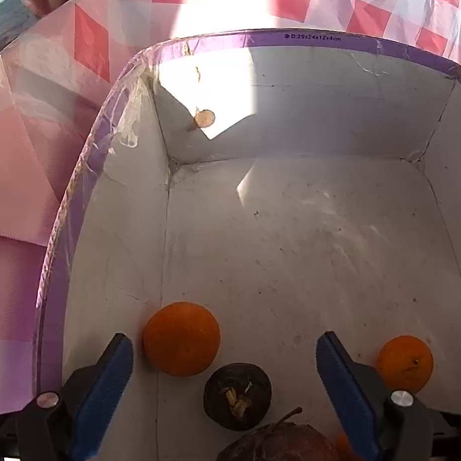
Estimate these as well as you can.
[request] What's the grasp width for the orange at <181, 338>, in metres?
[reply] I'd put it at 0.044 metres.
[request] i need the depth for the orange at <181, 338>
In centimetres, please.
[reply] The depth is 16.6 centimetres.
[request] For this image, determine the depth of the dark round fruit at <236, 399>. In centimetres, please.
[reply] The depth is 16.0 centimetres.
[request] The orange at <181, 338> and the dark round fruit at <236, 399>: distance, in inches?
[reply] Somewhere around 1.8 inches.
